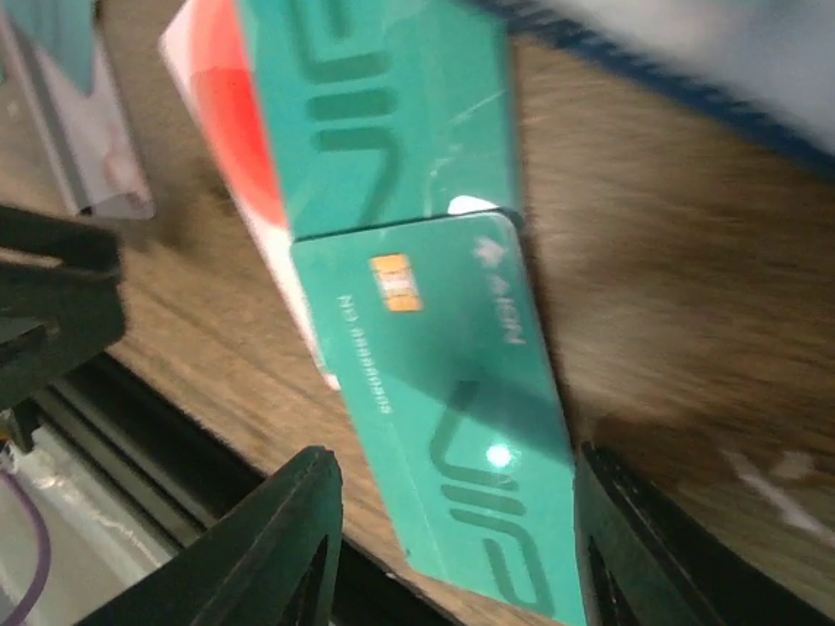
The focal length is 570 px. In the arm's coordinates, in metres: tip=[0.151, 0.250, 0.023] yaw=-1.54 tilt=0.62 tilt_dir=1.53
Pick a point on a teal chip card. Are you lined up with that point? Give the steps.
Teal chip card: pixel (438, 407)
Spot straight below the gripper: (499, 440)
Offset right in the picture ≈ -0.014 m
Offset up in the picture ≈ 0.001 m
Picture right, in the arm's axes = (cos(yaw), sin(yaw)) = (cos(-1.54), sin(-1.54)) = (0.031, -1.000)
Picture up, in the arm's axes = (-sin(yaw), cos(yaw)) = (1.000, 0.031)
Move = offset right · picture right + offset up · picture up = -0.014 · (0.031, -1.000) + 0.001 · (1.000, 0.031) = (0.001, 0.014) m
Goal = tip + move = (0.151, 0.250) + (0.001, 0.014) = (0.152, 0.264) m
Distance to move = √(0.001² + 0.014²) = 0.014 m
Lined up (within 0.02 m)? 0.014 < 0.02, so yes
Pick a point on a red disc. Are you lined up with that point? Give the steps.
Red disc: pixel (226, 116)
Spot straight below the gripper: (499, 440)
Offset right in the picture ≈ -0.066 m
Offset up in the picture ≈ 0.054 m
Picture right, in the arm's axes = (cos(yaw), sin(yaw)) = (cos(-1.54), sin(-1.54)) = (0.031, -1.000)
Picture up, in the arm's axes = (-sin(yaw), cos(yaw)) = (1.000, 0.031)
Move = offset right · picture right + offset up · picture up = -0.066 · (0.031, -1.000) + 0.054 · (1.000, 0.031) = (0.052, 0.068) m
Goal = tip + move = (0.151, 0.250) + (0.052, 0.068) = (0.203, 0.318) m
Distance to move = √(0.052² + 0.068²) = 0.086 m
Lined up (within 0.02 m)? 0.086 ≥ 0.02, so no
